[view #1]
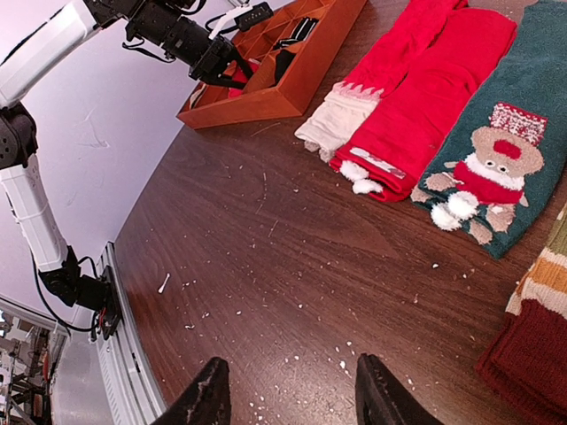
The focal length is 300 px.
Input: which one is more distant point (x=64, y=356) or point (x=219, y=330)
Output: point (x=64, y=356)
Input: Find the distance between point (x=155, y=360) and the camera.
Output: approximately 0.327 meters
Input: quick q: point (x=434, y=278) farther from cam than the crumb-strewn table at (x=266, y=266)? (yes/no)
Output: no
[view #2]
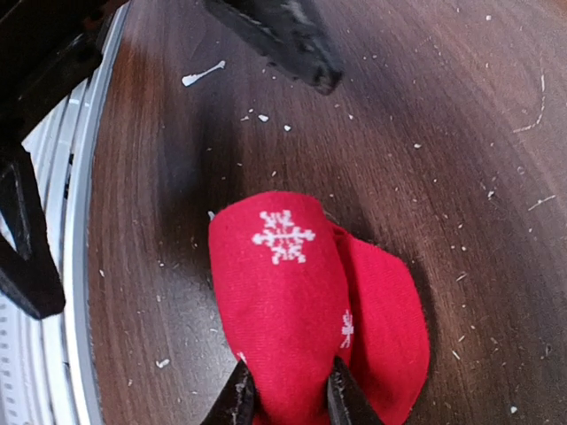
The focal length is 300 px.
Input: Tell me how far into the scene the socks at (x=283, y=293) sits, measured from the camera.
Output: approximately 0.077 meters
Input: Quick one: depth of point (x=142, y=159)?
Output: approximately 0.163 meters
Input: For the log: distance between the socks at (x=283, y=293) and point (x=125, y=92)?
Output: approximately 0.200 meters
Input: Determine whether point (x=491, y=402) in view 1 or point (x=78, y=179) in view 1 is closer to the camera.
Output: point (x=491, y=402) in view 1
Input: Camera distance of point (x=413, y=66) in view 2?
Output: approximately 0.137 meters
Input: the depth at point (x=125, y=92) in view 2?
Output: approximately 0.193 meters
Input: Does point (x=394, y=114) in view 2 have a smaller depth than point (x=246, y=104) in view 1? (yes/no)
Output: yes
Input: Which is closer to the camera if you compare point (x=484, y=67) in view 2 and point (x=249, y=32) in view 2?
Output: point (x=249, y=32) in view 2
